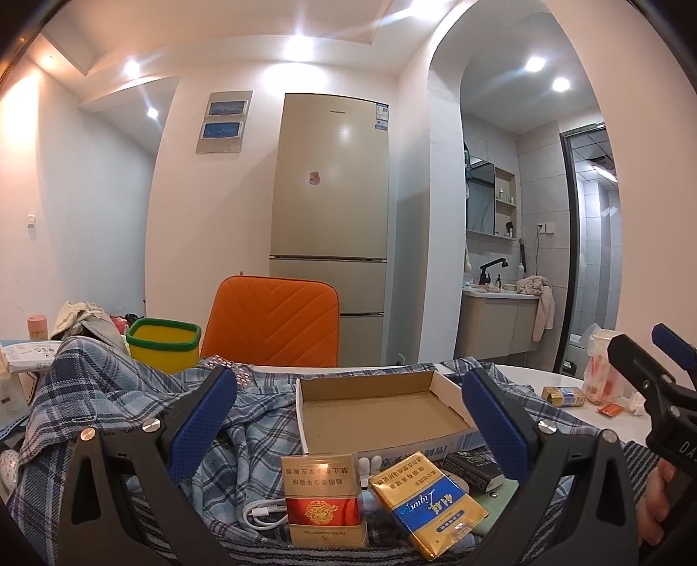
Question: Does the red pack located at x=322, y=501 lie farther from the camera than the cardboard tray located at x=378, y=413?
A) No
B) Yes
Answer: A)

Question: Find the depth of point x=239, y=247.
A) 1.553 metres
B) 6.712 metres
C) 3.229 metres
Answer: A)

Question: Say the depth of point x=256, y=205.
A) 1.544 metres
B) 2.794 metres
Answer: A)

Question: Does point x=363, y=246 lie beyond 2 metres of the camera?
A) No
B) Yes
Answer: A)

